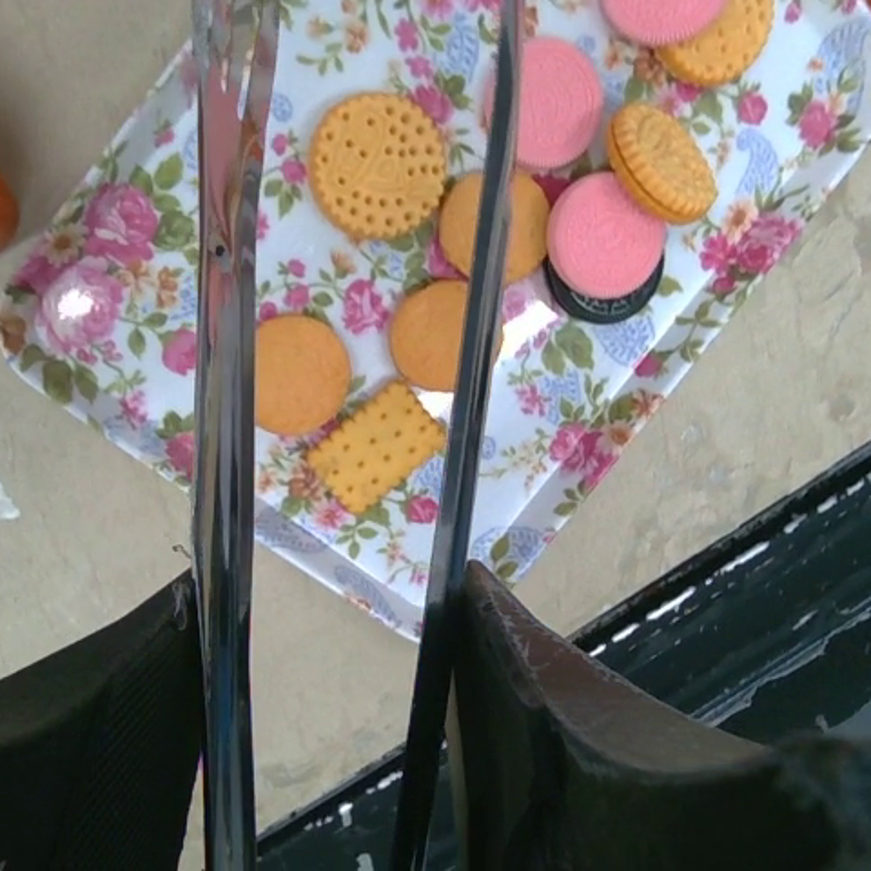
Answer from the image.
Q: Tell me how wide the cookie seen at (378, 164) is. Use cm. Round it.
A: Just about 5 cm.
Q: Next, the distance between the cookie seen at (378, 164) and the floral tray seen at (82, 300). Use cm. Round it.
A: I'd say 11 cm.
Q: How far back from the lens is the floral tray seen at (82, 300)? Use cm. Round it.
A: The floral tray seen at (82, 300) sits about 26 cm away.
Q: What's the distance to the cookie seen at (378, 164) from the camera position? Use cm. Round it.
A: Close to 26 cm.
